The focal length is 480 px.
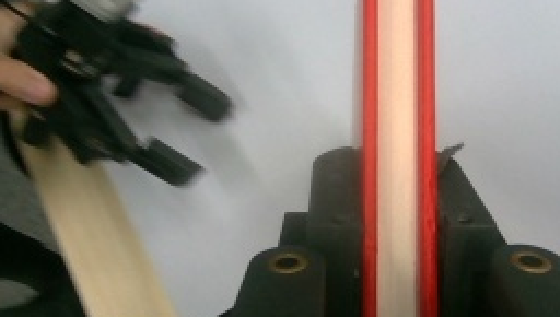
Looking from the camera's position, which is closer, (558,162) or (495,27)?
(558,162)

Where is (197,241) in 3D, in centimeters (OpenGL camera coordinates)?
(-5.8, -6.0, -35.4)

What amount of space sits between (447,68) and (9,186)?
3.865ft

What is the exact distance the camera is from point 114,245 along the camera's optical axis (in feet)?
1.279

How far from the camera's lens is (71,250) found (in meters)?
0.397

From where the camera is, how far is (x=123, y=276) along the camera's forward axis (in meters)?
0.380

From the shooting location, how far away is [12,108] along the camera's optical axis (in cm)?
33.0

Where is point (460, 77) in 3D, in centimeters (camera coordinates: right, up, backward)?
(13.7, 6.1, -34.6)

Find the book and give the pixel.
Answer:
(397,44)

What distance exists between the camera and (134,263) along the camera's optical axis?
38.1 centimetres

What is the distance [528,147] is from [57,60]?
1.018 feet

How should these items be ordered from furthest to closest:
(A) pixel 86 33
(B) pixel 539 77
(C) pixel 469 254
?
(B) pixel 539 77 → (A) pixel 86 33 → (C) pixel 469 254

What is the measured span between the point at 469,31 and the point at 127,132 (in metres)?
0.260

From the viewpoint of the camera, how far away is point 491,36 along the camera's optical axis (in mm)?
351

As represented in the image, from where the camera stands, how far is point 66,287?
522 millimetres

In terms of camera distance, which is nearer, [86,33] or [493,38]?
[86,33]

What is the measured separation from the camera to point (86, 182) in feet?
1.352

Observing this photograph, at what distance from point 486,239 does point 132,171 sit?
13.47 inches
